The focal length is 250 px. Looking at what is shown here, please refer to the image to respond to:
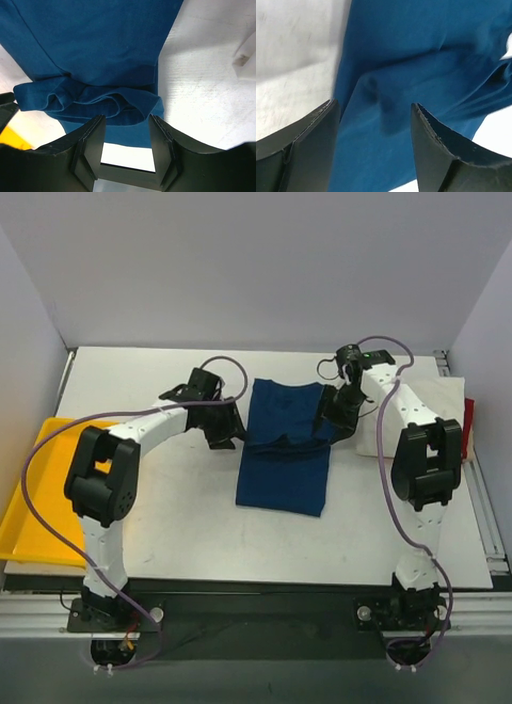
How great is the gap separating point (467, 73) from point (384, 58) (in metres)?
0.07

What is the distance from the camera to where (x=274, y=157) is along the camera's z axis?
2.68 inches

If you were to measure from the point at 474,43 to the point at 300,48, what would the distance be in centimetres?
15.7

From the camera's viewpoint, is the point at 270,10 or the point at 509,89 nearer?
the point at 270,10

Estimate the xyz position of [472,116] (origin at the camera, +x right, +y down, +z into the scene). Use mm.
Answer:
(76, 17, 214)

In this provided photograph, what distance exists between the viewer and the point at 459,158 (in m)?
0.07

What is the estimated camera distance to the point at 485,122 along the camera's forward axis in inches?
15.77

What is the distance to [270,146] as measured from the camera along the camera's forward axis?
0.08 m

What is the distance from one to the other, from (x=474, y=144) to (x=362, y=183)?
0.612 ft

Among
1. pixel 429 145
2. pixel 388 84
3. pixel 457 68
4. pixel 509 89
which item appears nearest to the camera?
pixel 429 145

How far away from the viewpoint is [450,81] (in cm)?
18.9

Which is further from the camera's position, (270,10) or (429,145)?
(270,10)

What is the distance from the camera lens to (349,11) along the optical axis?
6.43 inches

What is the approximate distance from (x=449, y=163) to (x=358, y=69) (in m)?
0.13

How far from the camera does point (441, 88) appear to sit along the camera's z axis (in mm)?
184

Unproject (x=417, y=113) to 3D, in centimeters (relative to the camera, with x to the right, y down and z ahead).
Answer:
(1.6, 0.8, 12.4)

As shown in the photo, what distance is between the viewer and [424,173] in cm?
10.1

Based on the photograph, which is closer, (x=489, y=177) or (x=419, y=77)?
(x=489, y=177)

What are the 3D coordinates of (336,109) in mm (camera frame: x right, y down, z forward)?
(-28, 8, 145)

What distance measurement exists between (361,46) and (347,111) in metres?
0.05

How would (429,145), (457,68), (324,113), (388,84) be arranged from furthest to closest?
(457,68)
(388,84)
(324,113)
(429,145)

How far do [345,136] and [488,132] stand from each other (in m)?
0.31

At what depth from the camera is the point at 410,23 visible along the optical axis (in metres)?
0.18
